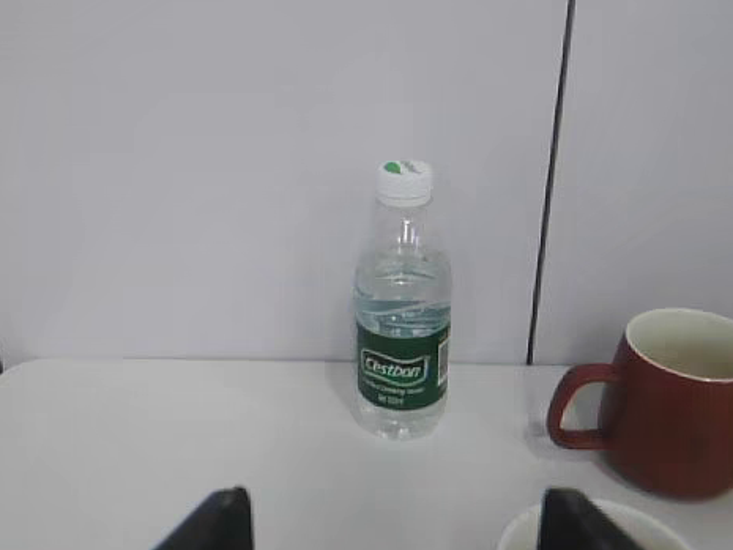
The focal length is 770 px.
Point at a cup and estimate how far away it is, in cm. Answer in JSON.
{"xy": [688, 377], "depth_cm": 41.2}
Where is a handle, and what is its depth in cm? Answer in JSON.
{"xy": [584, 374], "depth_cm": 44.8}
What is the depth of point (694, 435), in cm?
42.4
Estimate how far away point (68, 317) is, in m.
0.572
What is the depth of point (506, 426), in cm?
51.5
